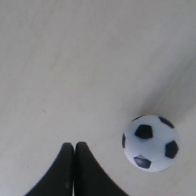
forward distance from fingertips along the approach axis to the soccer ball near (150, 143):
0.4 inches
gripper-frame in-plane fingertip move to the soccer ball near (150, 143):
1.7 inches right / 0.2 inches up
